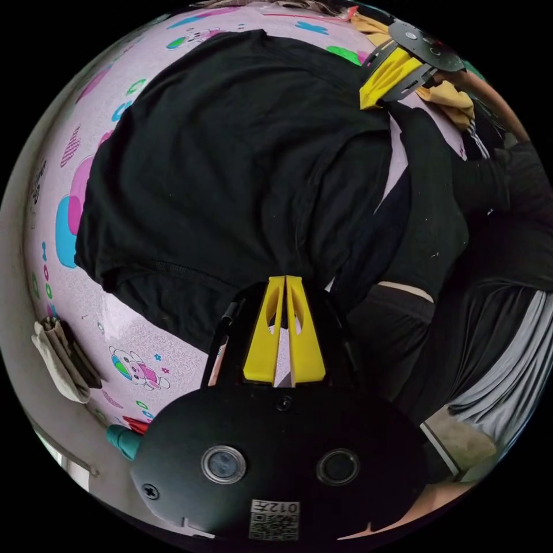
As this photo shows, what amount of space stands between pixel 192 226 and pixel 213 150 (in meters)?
0.084

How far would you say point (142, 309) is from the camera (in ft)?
0.553

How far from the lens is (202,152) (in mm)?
127

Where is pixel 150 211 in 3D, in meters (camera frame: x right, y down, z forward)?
(-0.142, -0.078, 0.137)

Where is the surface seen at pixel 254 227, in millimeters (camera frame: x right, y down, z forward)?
(-25, -56, 162)

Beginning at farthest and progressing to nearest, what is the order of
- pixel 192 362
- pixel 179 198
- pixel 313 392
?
pixel 192 362
pixel 179 198
pixel 313 392

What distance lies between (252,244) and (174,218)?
9.1cm

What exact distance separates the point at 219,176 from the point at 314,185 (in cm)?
9.9

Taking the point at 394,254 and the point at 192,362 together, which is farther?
the point at 192,362

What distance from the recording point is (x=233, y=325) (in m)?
0.083

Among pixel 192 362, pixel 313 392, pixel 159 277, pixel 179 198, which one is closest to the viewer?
pixel 313 392

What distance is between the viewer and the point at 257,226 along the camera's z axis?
0.533 feet

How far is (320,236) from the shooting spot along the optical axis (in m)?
0.173

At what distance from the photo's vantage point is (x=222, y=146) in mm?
128

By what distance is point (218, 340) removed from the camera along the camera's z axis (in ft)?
0.246

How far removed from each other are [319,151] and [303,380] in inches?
7.99

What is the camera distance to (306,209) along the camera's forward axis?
0.161 metres

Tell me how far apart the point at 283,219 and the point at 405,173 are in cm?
19.7

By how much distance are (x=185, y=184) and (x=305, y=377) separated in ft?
0.635

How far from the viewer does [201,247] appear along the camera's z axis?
16.1cm

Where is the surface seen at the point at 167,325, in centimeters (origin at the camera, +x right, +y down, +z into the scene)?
(-14.6, 5.7, 18.0)

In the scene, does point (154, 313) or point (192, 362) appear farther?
point (192, 362)
